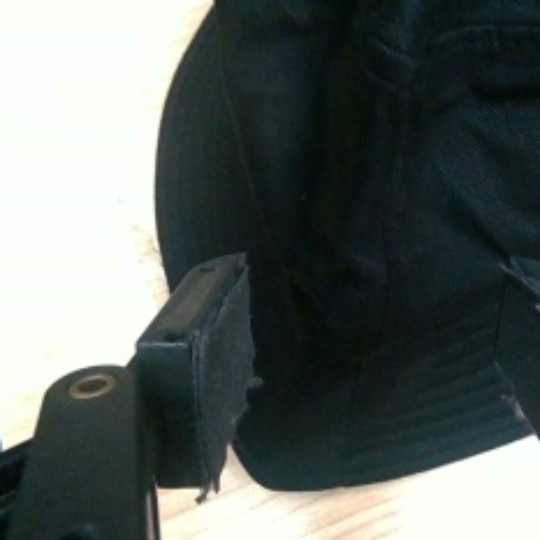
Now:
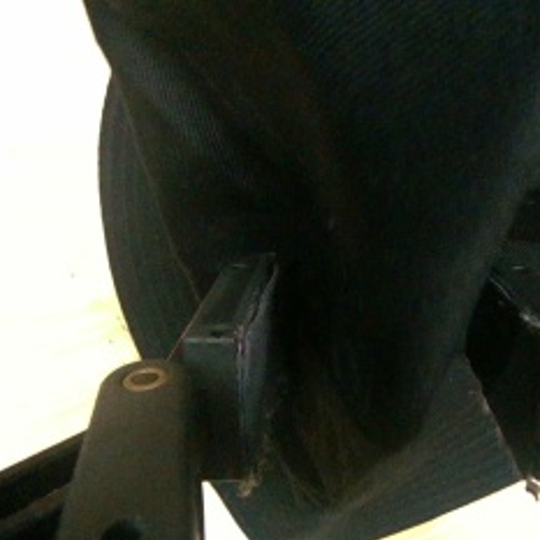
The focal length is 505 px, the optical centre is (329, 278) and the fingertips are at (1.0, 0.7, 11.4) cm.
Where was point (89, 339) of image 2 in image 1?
[121, 260]
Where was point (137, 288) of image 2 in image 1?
[174, 221]
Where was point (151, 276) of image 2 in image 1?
[187, 215]
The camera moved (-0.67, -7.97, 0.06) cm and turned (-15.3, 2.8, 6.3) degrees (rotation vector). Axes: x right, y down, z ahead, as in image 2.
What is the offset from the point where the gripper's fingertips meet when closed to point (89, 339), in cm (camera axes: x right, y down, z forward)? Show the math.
In image 1: (121, 260)
Lens distortion: small
With the camera's turn undone = (121, 260) rotated by (15.3, -2.8, -6.3) degrees = (74, 145)
Disparity in y = 145 - 339 = -194 px
Pixels from centre = 145 - 278 = -133 px
Depth = (focal length * move down - pixels from centre * move ahead) / disparity = (505 * (-7.97) - (-133) * 0.06) / (-194) = (-4024.85 - (-7.98)) / (-194) = -4016.87 / (-194) = 20.7 cm
Right of the camera = (x - centre x) * depth / focal length = (89 - 329) * 20.7 / 505 = -9.8 cm
Down from the camera = (y - centre y) * depth / focal length = (339 - 278) * 20.7 / 505 = 2.5 cm
Offset = (right, down, depth) - fingertips = (-9.8, 2.5, 20.7) - (1.0, 0.7, 11.4) = (-10.8, 1.8, 9.3) cm
Between the fingers? no
